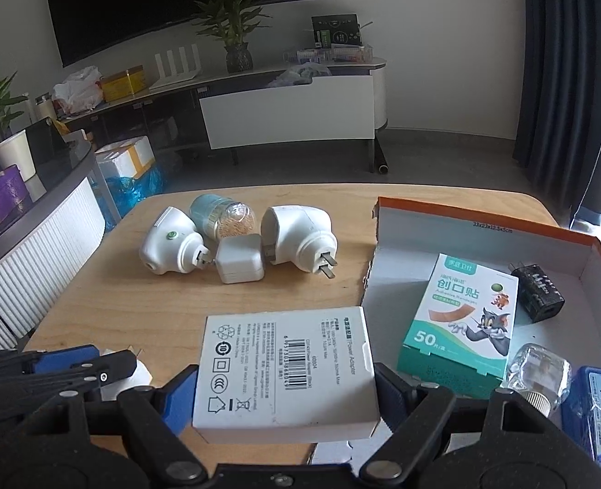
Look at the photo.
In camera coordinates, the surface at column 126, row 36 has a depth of 124.1cm.
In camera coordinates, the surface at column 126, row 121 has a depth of 126.6cm.
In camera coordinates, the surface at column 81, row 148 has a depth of 62.8cm.
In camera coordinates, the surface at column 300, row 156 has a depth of 147.2cm.
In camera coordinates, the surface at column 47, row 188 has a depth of 46.3cm.
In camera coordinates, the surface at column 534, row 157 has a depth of 109.4cm.
